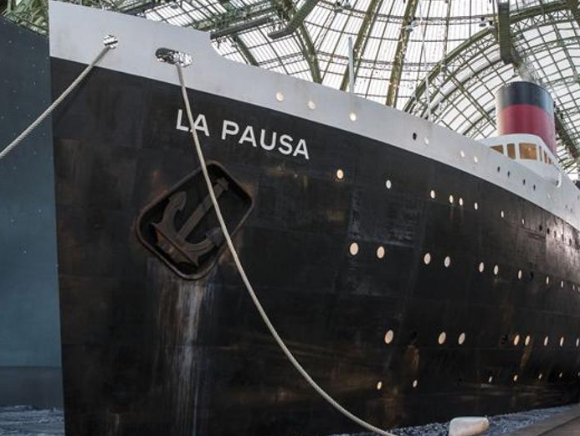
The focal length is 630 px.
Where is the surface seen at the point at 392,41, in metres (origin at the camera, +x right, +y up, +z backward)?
(5.73, 9.96, -35.65)

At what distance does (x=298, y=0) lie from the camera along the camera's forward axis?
3079cm

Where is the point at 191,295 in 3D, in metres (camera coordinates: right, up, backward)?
(-1.13, -0.88, -7.16)

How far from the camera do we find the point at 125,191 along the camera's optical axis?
22.9ft

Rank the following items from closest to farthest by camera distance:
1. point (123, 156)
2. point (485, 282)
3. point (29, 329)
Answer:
point (123, 156) < point (485, 282) < point (29, 329)

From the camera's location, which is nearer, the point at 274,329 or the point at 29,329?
the point at 274,329

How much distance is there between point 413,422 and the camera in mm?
9356

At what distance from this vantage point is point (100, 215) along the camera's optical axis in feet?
22.5

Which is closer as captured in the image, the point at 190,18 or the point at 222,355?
the point at 222,355

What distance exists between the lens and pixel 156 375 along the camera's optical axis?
277 inches

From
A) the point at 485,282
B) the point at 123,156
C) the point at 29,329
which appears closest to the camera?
the point at 123,156

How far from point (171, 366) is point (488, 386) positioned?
6.33 meters

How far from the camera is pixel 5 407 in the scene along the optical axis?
584 inches

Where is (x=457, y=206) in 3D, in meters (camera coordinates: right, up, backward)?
(2.64, 0.19, -10.18)

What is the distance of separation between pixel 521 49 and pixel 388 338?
3584 cm

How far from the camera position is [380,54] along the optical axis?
36259mm

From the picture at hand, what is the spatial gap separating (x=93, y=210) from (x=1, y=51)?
35.4 ft

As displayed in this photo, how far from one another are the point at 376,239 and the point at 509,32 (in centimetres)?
2647

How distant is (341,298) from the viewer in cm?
828

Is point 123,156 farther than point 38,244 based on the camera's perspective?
No

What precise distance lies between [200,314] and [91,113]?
2568 mm

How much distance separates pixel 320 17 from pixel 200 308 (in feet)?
94.1

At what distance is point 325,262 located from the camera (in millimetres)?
8153
